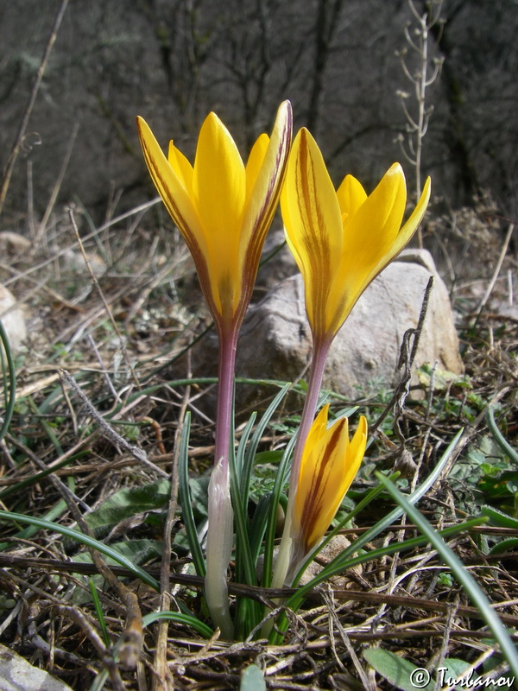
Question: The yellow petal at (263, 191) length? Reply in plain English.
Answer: My estimate is 0.040 m.

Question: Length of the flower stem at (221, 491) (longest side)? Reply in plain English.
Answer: Maybe 0.065 m.

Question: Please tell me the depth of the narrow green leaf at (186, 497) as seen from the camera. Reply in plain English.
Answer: 0.178 m, roughly.

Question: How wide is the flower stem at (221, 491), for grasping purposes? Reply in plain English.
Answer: Somewhere near 0.004 m.

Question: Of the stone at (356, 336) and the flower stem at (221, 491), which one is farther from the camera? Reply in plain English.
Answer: The farther one is the stone.

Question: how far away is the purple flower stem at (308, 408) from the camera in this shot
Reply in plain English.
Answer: Looks like 0.163 m.

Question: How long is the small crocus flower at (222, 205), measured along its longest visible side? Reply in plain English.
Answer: About 0.043 m, I think.

